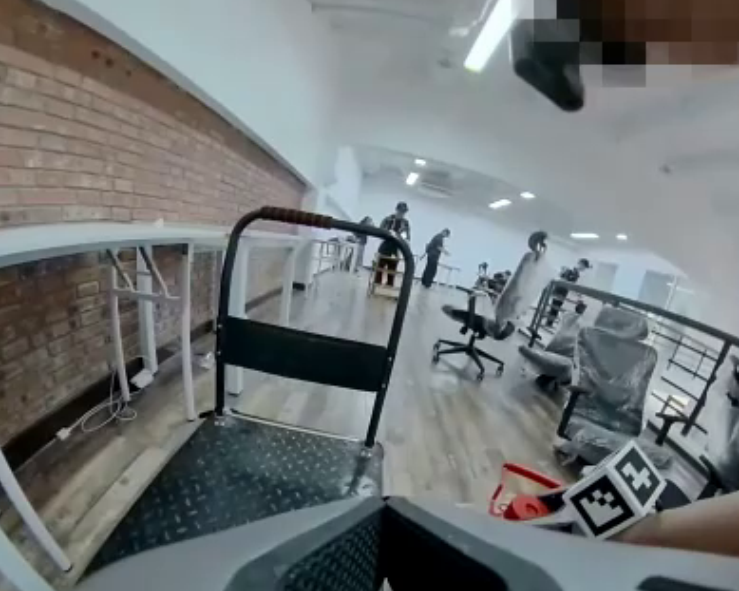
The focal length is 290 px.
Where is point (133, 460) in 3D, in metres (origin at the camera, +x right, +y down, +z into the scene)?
(-0.820, 0.517, 0.708)

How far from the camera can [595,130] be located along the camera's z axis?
3357 mm

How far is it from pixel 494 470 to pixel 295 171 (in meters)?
3.136

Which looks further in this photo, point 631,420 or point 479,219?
point 479,219

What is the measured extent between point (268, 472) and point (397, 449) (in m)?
0.619

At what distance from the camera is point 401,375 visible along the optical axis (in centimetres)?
185.4

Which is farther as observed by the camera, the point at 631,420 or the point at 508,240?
the point at 508,240

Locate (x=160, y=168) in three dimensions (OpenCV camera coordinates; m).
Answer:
(-0.997, -0.661, 1.217)

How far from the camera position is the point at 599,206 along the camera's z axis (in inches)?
136.94

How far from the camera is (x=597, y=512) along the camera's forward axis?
18.3 centimetres

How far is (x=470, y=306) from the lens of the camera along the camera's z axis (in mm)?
2089

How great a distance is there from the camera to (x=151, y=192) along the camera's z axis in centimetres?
118.8

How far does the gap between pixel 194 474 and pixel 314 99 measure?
3308mm

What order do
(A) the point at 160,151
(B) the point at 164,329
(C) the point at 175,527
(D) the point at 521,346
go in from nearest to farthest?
(C) the point at 175,527
(A) the point at 160,151
(B) the point at 164,329
(D) the point at 521,346

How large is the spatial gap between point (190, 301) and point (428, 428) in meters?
1.613

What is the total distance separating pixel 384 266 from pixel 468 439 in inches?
151.11

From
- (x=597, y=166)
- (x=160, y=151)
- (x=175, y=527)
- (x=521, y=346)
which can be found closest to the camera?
(x=175, y=527)

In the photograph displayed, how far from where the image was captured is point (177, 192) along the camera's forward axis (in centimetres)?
139.3

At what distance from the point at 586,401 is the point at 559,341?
112.0cm

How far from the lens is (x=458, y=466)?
1027mm

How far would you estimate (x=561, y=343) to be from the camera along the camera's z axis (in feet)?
7.332

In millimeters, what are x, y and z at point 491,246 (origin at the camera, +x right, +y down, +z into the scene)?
(2211, -964, 5120)

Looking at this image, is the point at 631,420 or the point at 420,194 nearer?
the point at 631,420
